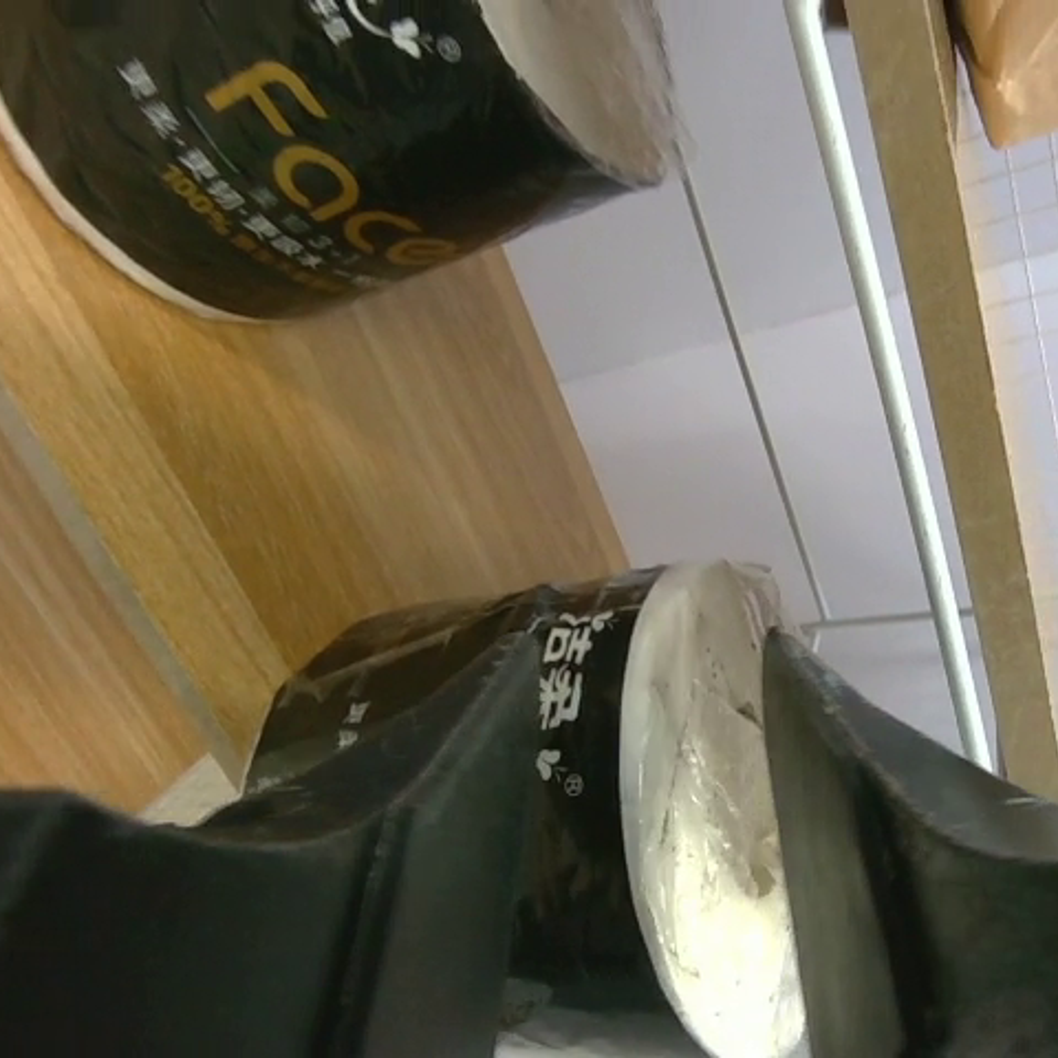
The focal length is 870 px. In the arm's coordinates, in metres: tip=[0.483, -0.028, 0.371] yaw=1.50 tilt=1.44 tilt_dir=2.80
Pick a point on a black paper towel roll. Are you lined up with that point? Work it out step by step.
Black paper towel roll: at (270, 159)
Going straight down, the gripper lands at: (648, 646)
Error right in the picture ≈ -0.057 m
Error up in the picture ≈ 0.083 m
Picture right, in the arm's axes = (cos(yaw), sin(yaw)) = (cos(1.50), sin(1.50)) = (0.071, 0.997)
Picture up, in the arm's axes = (-sin(yaw), cos(yaw)) = (-0.997, 0.071)
Move = error right × picture right + error up × picture up = -0.057 × (0.071, 0.997) + 0.083 × (-0.997, 0.071) = (-0.087, -0.051) m
Goal = tip + move = (0.483, -0.028) + (-0.087, -0.051) = (0.396, -0.079) m
Distance to move = √((-0.087)² + (-0.051)²) = 0.101 m
Lined up (within 0.02 m)? 0.101 ≥ 0.02, so no
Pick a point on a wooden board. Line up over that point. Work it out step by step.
Wooden board: at (283, 483)
Going straight down, the gripper lands at: (648, 646)
Error right in the picture ≈ -0.001 m
Error up in the picture ≈ 0.055 m
Picture right, in the arm's axes = (cos(yaw), sin(yaw)) = (cos(1.50), sin(1.50)) = (0.071, 0.997)
Picture up, in the arm's axes = (-sin(yaw), cos(yaw)) = (-0.997, 0.071)
Move = error right × picture right + error up × picture up = -0.001 × (0.071, 0.997) + 0.055 × (-0.997, 0.071) = (-0.055, 0.003) m
Goal = tip + move = (0.483, -0.028) + (-0.055, 0.003) = (0.428, -0.025) m
Distance to move = √((-0.055)² + 0.003²) = 0.055 m
Lined up to begin with (within 0.02 m)? 0.055 ≥ 0.02, so no
